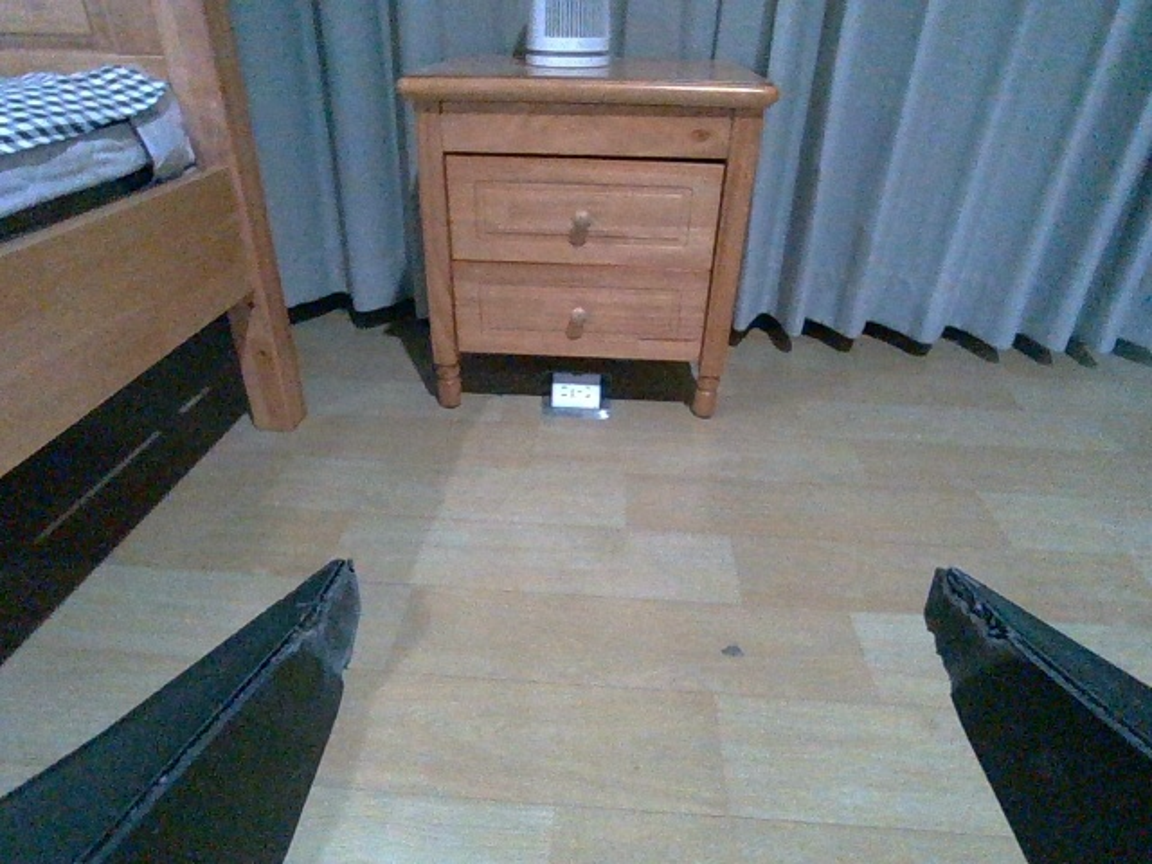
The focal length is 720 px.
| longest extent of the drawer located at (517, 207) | 367 millimeters |
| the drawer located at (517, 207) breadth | 139 millimeters |
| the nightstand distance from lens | 975 millimeters |
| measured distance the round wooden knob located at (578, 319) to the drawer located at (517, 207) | 180 millimeters |
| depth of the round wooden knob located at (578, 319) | 1058 millimeters |
